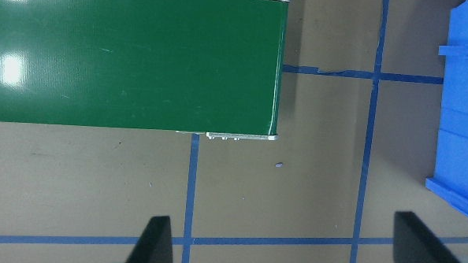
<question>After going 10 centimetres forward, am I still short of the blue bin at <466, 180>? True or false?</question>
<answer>true</answer>
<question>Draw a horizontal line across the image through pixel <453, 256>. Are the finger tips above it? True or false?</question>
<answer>true</answer>
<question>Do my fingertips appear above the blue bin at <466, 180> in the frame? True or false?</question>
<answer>false</answer>
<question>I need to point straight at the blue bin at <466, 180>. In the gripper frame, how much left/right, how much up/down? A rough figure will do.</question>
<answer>26 centimetres to the right, 9 centimetres down</answer>
